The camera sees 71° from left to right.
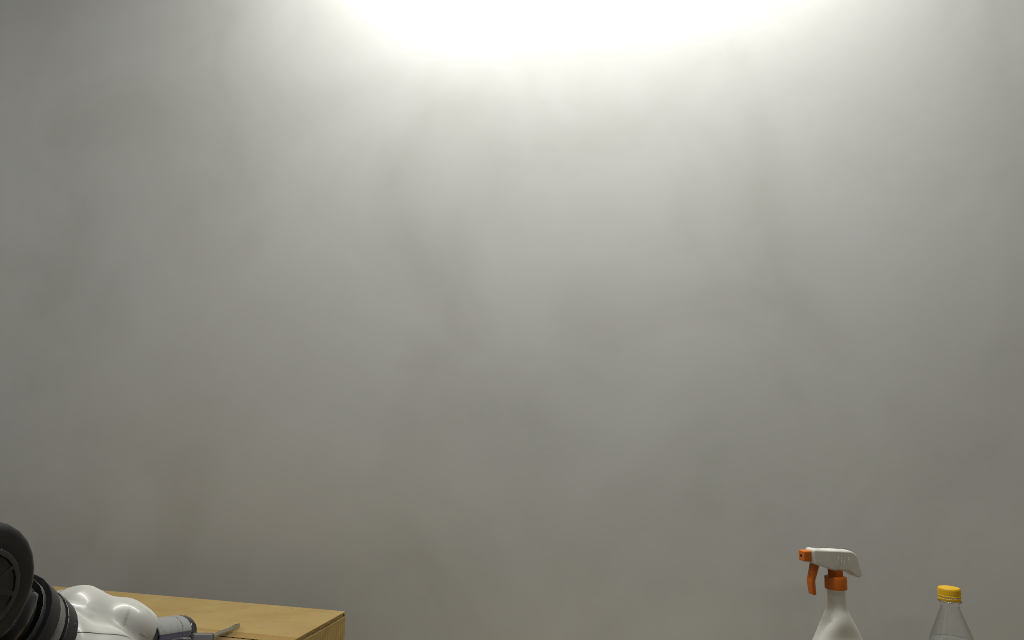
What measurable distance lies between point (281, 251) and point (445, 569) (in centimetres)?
71.9

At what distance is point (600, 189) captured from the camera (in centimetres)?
140.5

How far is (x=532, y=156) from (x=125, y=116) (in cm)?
92.2

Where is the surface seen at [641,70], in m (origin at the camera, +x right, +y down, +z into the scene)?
(0.255, -0.492, 1.424)

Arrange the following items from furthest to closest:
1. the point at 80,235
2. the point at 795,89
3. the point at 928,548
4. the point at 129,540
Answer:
1. the point at 80,235
2. the point at 129,540
3. the point at 795,89
4. the point at 928,548

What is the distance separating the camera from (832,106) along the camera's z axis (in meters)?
1.355

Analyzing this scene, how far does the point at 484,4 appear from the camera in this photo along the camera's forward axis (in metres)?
1.498

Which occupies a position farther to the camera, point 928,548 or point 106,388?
point 106,388

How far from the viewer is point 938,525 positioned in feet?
4.038

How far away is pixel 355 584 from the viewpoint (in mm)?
1379

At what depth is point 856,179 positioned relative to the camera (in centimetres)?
133.0

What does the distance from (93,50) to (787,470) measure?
1.724 meters

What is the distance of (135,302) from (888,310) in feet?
4.901

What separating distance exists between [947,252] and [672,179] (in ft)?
1.644

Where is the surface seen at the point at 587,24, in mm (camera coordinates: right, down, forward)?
(152, -595, 1456)

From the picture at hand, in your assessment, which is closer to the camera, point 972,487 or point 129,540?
point 972,487

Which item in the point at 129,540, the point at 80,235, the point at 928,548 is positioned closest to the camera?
the point at 928,548

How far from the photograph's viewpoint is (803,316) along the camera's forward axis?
4.306ft

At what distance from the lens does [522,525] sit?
134.3cm

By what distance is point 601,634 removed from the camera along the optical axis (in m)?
1.295

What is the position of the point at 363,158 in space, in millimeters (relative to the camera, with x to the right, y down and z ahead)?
(-307, -334, 1496)

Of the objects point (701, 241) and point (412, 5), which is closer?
point (701, 241)

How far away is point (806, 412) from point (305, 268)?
100.7cm
